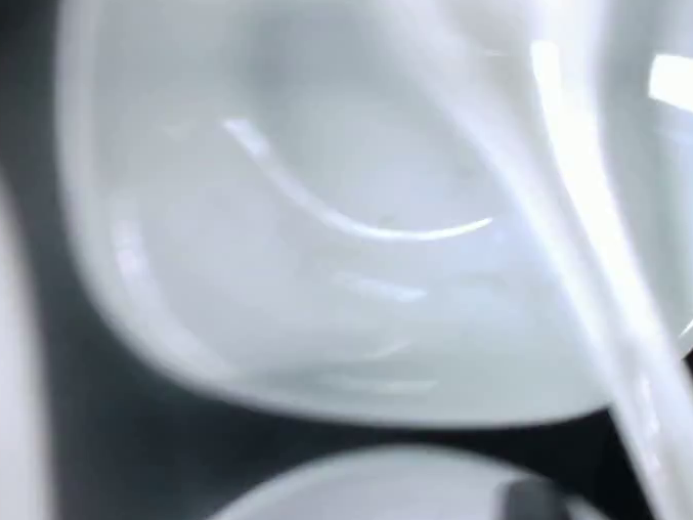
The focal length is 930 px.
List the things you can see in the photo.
I can see a shiny whitish bowl-like container with a glossy white spoon-like handle across it, parts of other pale objects at the left and bottom edges, a small dark object near the bottom, and a dark surface.
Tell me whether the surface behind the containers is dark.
Yes, the surface behind them is dark.
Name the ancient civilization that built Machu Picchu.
The Inca civilization built Machu Picchu.
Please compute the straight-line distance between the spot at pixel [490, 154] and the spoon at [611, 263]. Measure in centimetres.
3.5 cm
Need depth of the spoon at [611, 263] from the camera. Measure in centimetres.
18.7 cm
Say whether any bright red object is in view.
No, nothing bright red is in view.
